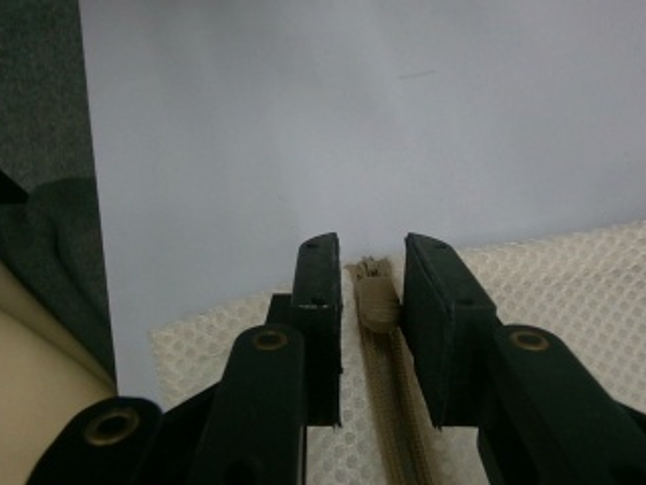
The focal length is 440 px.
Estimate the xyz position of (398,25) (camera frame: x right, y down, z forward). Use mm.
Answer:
(29, -84, 168)

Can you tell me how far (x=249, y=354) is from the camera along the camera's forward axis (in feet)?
0.22

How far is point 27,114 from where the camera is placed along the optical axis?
0.91 metres

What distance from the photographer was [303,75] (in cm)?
16.5

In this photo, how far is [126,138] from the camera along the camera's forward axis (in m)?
0.17

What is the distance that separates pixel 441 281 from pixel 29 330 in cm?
18.7

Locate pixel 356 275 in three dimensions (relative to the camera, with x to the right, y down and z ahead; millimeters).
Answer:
(10, 10, 132)

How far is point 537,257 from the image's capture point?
0.13 metres

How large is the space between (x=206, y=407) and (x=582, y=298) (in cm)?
11.1

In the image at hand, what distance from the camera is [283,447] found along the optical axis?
49mm

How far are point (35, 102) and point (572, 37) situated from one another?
41.00 inches

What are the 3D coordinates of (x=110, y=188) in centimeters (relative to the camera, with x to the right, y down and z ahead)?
(-7.8, -2.0, 16.3)

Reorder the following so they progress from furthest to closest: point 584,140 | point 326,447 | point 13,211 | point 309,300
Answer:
point 13,211 → point 584,140 → point 326,447 → point 309,300

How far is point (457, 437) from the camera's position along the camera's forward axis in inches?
3.97

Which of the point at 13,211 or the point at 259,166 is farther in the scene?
the point at 13,211

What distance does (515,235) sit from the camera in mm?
146

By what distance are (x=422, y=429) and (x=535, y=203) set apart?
91 mm

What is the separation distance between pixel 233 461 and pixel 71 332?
193 millimetres

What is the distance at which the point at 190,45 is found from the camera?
6.76 inches

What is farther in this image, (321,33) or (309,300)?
(321,33)

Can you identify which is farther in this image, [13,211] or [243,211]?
[13,211]

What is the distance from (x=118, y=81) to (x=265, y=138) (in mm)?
64

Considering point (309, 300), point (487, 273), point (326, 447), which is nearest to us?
point (309, 300)
